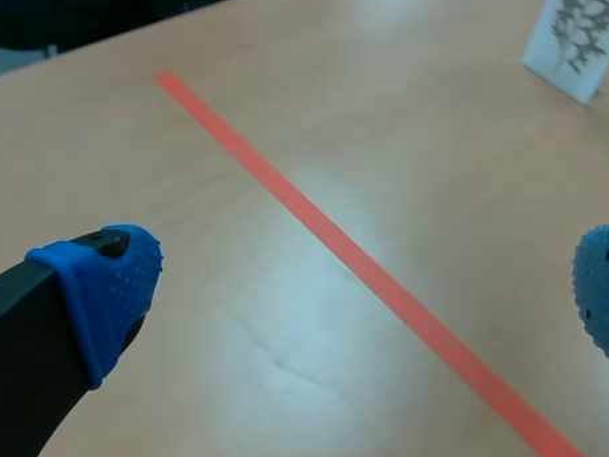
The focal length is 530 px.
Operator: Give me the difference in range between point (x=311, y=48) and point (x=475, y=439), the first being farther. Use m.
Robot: 0.252 m
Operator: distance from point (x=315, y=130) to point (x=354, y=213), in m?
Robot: 0.102 m
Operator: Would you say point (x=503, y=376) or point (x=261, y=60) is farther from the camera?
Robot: Point (x=261, y=60)
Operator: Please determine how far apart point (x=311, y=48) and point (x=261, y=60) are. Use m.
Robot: 0.057 m
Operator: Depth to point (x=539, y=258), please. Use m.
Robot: 0.388 m
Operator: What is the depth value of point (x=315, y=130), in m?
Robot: 0.476 m
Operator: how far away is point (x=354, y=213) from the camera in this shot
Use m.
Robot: 0.415 m
